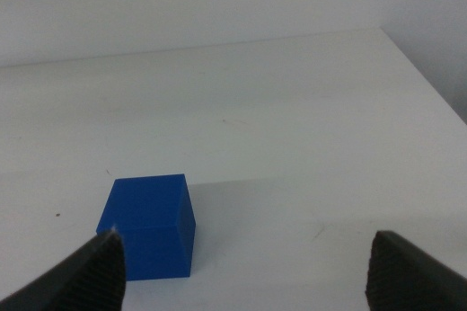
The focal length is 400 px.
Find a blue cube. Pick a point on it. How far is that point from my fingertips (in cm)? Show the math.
Where the fingertips would meet: pixel (245, 260), depth ≈ 11.9 cm
Blue cube: pixel (147, 212), depth ≈ 25.8 cm
Forward = object depth - fingertip depth = 25.8 - 11.9 = 13.9 cm
Right of the fingertips ≈ -5.4 cm
Down from the fingertips ≈ 0.7 cm
Distance = √(forward² + right² + down²) = √(13.9² + (-5.4)² + 0.7²) = 14.9 cm
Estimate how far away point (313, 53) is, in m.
0.567
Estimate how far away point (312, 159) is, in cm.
36.7
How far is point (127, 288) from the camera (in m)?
0.274
